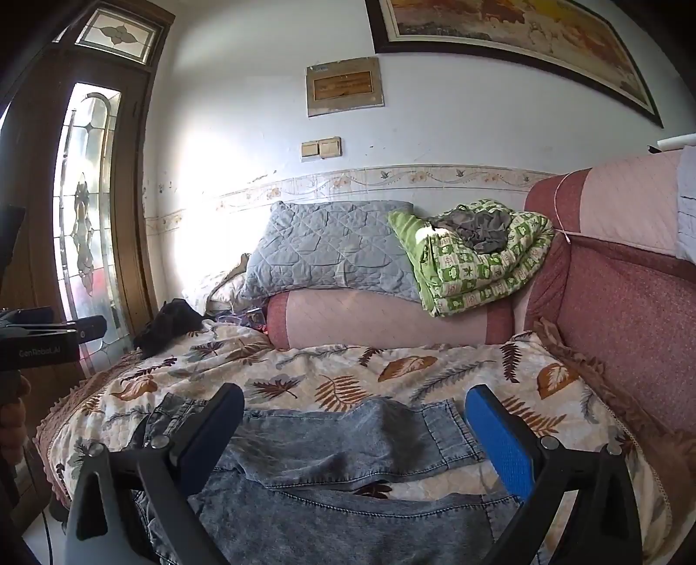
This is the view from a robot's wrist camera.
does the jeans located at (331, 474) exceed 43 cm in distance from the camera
no
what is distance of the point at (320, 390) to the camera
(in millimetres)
The depth is 575 mm.
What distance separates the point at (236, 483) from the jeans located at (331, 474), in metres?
Approximately 0.138 m.
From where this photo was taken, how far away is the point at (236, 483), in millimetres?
Maybe 288 mm.
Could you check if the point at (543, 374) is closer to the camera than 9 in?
no
